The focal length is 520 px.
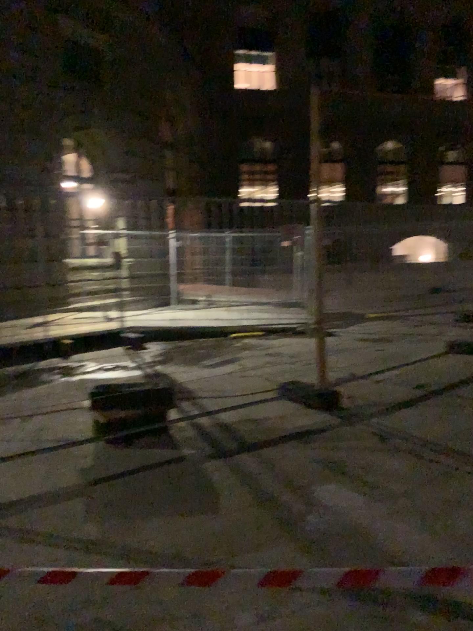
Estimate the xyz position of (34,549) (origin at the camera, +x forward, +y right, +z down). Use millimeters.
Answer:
(2674, -1024, 1228)

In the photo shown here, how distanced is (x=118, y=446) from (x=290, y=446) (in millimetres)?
1349

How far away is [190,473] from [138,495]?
436 millimetres

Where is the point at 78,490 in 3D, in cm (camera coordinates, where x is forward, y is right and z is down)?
(337, -101, 117)

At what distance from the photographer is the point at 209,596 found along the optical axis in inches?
86.2

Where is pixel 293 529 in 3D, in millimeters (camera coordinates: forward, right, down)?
(2807, 309, 1184)

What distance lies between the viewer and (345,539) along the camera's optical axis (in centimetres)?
268

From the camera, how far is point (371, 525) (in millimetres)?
2816

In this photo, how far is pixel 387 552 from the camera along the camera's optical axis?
2.55 m

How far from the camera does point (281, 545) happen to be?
8.73 ft

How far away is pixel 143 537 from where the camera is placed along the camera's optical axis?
278 centimetres

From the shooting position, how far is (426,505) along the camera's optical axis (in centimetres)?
300

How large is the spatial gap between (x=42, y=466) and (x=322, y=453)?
2.04 m

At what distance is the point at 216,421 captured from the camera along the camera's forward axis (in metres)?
4.68

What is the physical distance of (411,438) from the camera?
4062 millimetres
